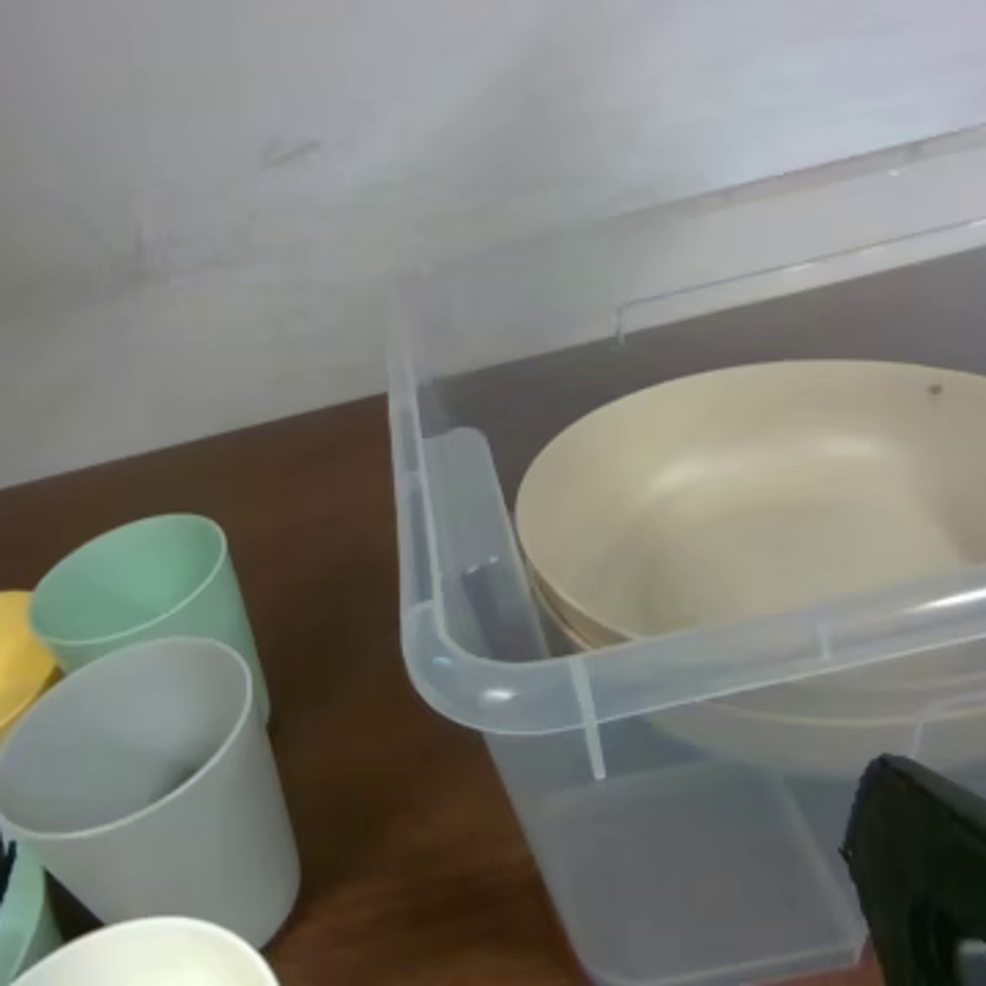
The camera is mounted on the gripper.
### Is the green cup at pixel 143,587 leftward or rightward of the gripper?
Left

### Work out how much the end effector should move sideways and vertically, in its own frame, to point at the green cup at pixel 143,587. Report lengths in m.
Left by 0.119 metres and down by 0.121 metres

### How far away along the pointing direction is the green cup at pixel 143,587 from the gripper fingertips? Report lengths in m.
About 0.238 metres

